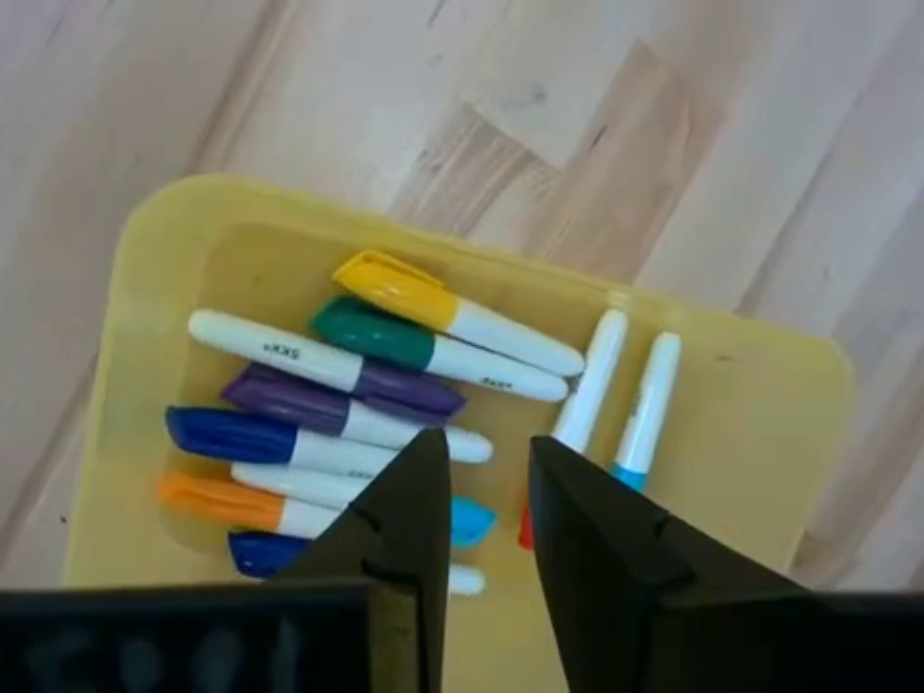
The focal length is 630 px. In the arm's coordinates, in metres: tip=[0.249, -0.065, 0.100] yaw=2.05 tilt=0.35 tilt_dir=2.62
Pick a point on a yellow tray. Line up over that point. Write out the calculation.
Yellow tray: at (231, 247)
Where the gripper would land: (393, 373)
Gap right in the image ≈ -0.045 m
Gap up in the image ≈ 0.037 m
Image right, in the arm's axes = (cos(yaw), sin(yaw)) = (cos(2.05), sin(2.05)) = (-0.461, 0.887)
Image up, in the arm's axes = (-sin(yaw), cos(yaw)) = (-0.887, -0.461)
Move = gap right × image right + gap up × image up = -0.045 × (-0.461, 0.887) + 0.037 × (-0.887, -0.461) = (-0.012, -0.057) m
Goal = tip + move = (0.249, -0.065) + (-0.012, -0.057) = (0.237, -0.122) m
Distance to move = √((-0.012)² + (-0.057)²) = 0.058 m
Lined up already (within 0.02 m)? 0.058 ≥ 0.02, so no
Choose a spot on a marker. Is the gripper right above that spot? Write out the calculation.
Marker: at (389, 282)
Where the gripper would land: (393, 373)
Gap right in the image ≈ -0.002 m
Gap up in the image ≈ 0.027 m
Image right, in the arm's axes = (cos(yaw), sin(yaw)) = (cos(2.05), sin(2.05)) = (-0.461, 0.887)
Image up, in the arm's axes = (-sin(yaw), cos(yaw)) = (-0.887, -0.461)
Move = gap right × image right + gap up × image up = -0.002 × (-0.461, 0.887) + 0.027 × (-0.887, -0.461) = (-0.023, -0.014) m
Goal = tip + move = (0.249, -0.065) + (-0.023, -0.014) = (0.226, -0.079) m
Distance to move = √((-0.023)² + (-0.014)²) = 0.027 m
Lined up (within 0.02 m)? 0.027 ≥ 0.02, so no
